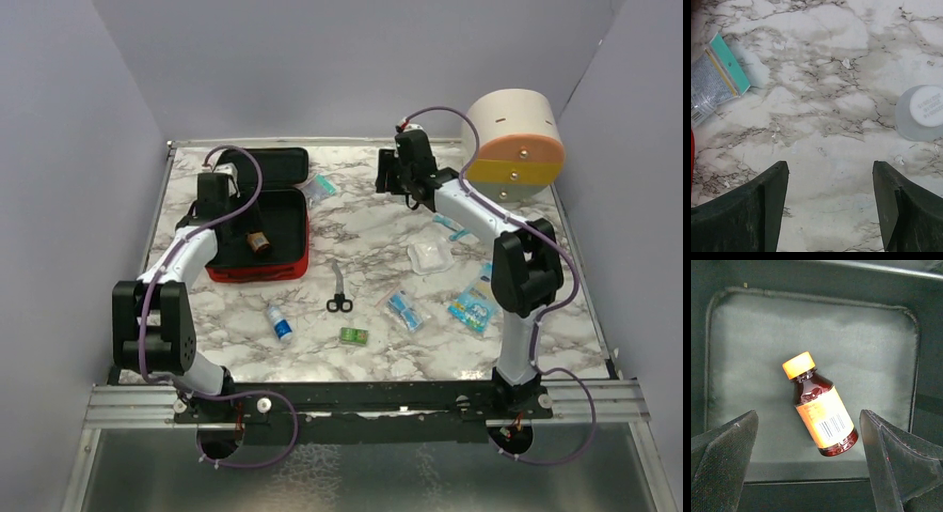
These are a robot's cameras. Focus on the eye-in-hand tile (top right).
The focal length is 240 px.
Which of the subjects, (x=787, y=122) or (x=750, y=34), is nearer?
(x=787, y=122)

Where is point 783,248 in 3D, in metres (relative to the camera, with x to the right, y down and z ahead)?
(-0.039, 0.143, 0.281)

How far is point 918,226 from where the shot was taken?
2.62 inches

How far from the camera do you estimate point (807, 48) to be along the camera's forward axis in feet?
0.95

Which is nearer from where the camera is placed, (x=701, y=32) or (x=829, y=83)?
(x=829, y=83)

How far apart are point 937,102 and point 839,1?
0.620ft

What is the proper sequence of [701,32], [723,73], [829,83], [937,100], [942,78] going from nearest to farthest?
[937,100], [942,78], [829,83], [723,73], [701,32]

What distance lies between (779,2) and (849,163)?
0.695ft

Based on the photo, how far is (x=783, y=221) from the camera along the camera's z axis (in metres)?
0.28

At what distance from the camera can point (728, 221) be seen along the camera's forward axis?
0.233 ft

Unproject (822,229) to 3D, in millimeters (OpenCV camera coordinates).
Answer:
(6, 116, 270)

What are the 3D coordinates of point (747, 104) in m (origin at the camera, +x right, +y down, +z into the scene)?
(-0.083, -0.026, 0.307)

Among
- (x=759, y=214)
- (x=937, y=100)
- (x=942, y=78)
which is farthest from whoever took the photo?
(x=942, y=78)

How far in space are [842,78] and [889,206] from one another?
0.20 metres

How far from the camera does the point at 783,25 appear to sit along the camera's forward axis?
0.986 feet

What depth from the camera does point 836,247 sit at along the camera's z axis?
264 millimetres

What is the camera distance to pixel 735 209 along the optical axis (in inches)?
3.11

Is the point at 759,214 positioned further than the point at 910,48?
No

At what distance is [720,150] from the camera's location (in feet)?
1.03

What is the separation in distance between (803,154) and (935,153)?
0.14 m

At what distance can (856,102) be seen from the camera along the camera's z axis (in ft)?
0.88

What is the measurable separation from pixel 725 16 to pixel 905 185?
1.044ft

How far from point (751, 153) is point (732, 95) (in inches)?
2.88
